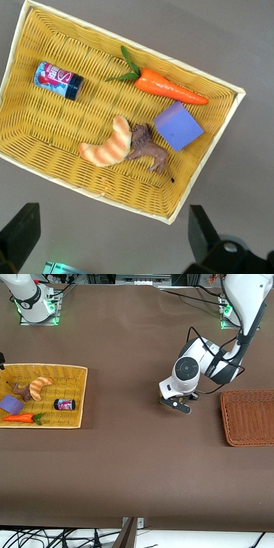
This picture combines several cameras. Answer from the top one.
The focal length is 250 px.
The yellow basket at [21, 91] width? [inches] Number only.
15.0
the depth at the yellow basket at [21, 91]? [inches] Number only.
18.7
